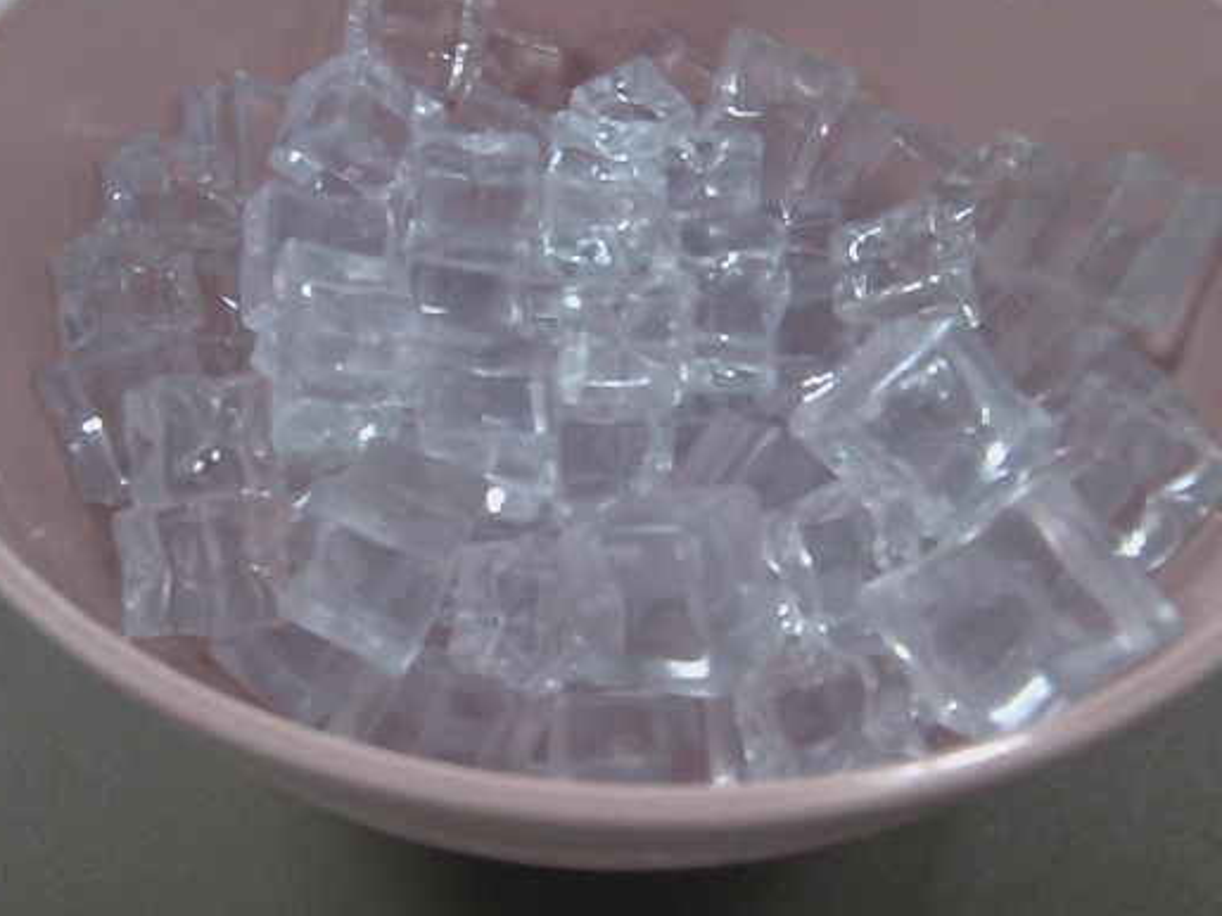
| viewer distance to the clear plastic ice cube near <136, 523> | 159mm |
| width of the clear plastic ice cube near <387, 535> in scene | 21mm |
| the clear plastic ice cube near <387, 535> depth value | 157mm |
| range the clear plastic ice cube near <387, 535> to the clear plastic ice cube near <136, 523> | 36mm |
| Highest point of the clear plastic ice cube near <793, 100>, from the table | 66mm |
